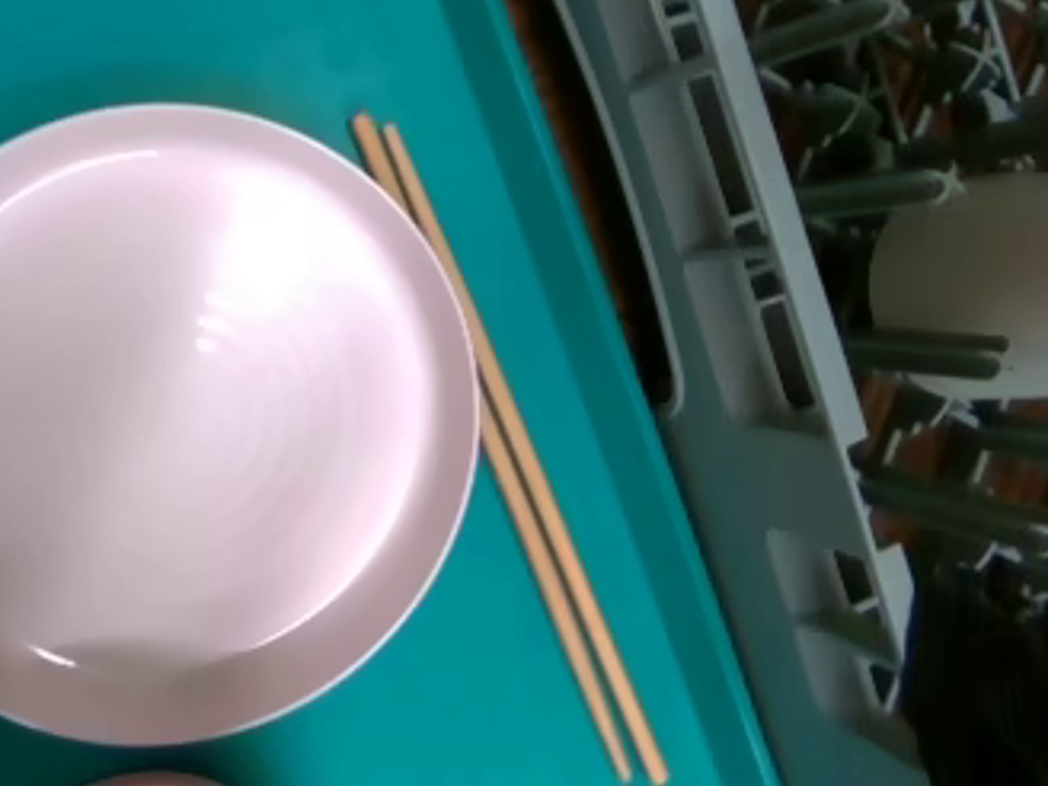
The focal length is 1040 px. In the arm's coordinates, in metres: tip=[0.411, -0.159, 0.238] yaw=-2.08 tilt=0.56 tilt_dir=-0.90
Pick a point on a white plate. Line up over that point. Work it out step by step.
White plate: at (158, 413)
Going straight down, the gripper lands at: (233, 391)
Offset right in the image ≈ -0.023 m
Offset up in the image ≈ -0.006 m
Image right, in the arm's axes = (cos(yaw), sin(yaw)) = (cos(-2.08), sin(-2.08)) = (-0.487, -0.873)
Image up, in the arm's axes = (-sin(yaw), cos(yaw)) = (0.873, -0.487)
Move = offset right × image right + offset up × image up = -0.023 × (-0.487, -0.873) + (-0.006) × (0.873, -0.487) = (0.006, 0.023) m
Goal = tip + move = (0.411, -0.159) + (0.006, 0.023) = (0.417, -0.136) m
Length of the move = √(0.006² + 0.023²) = 0.024 m
Lined up before moving (within 0.02 m)? 0.024 ≥ 0.02, so no
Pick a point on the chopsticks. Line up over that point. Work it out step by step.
Chopsticks: at (490, 429)
Going straight down, the gripper lands at: (233, 391)
Offset right in the image ≈ 0.084 m
Offset up in the image ≈ -0.013 m
Image right, in the arm's axes = (cos(yaw), sin(yaw)) = (cos(-2.08), sin(-2.08)) = (-0.487, -0.873)
Image up, in the arm's axes = (-sin(yaw), cos(yaw)) = (0.873, -0.487)
Move = offset right × image right + offset up × image up = 0.084 × (-0.487, -0.873) + (-0.013) × (0.873, -0.487) = (-0.052, -0.067) m
Goal = tip + move = (0.411, -0.159) + (-0.052, -0.067) = (0.359, -0.226) m
Length of the move = √((-0.052)² + (-0.067)²) = 0.085 m
Lined up before moving (within 0.02 m)? 0.085 ≥ 0.02, so no
